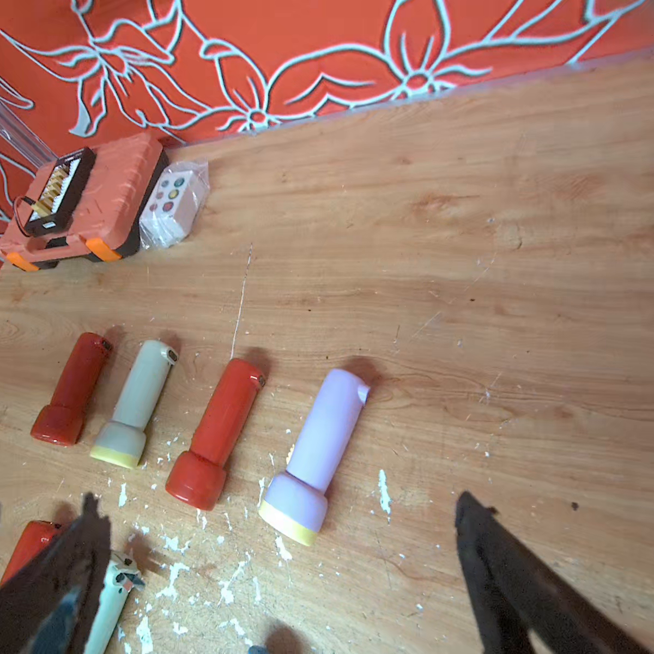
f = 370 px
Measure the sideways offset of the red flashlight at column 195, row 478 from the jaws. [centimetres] 7.2 centimetres left.
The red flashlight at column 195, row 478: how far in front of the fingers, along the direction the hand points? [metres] 0.152 metres.
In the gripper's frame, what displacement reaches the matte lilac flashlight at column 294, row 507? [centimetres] 0.8 centimetres right, 14.0 centimetres down, 11.4 centimetres forward.
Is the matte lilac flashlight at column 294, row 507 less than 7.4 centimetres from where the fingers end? No.
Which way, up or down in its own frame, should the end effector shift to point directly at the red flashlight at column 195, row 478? Down.
